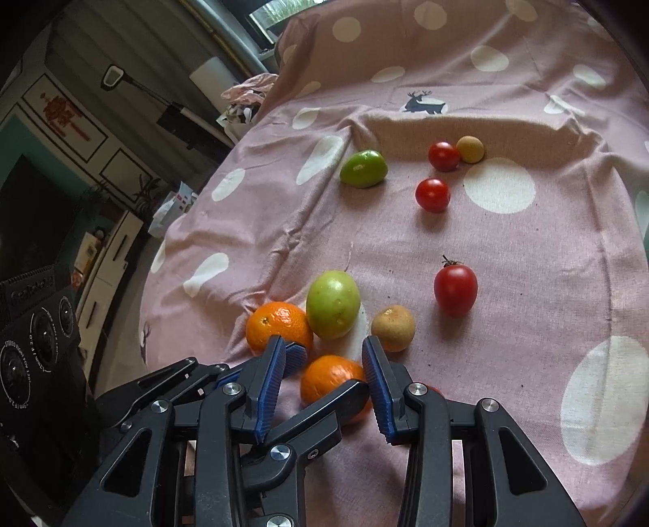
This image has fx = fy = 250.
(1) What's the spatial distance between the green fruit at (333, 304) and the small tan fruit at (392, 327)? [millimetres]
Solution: Roughly 37 millimetres.
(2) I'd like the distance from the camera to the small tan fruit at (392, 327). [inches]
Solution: Around 5.2 inches.
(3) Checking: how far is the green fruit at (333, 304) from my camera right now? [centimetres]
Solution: Its depth is about 14.6 centimetres.
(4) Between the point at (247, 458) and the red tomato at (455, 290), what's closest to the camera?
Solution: The point at (247, 458) is in front.
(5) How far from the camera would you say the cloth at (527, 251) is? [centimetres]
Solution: It's roughly 12.7 centimetres from the lens.
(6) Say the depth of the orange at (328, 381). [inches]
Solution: Around 4.5 inches.
